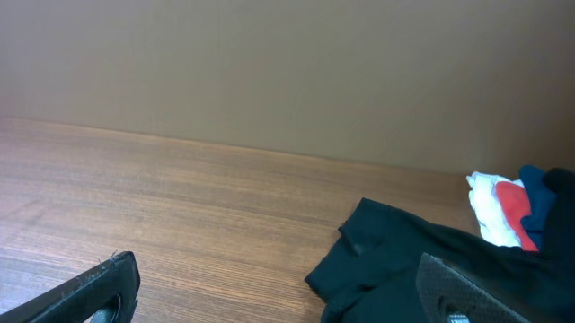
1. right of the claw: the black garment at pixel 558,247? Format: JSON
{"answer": true}
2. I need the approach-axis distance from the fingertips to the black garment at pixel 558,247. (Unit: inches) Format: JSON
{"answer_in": 8.4}
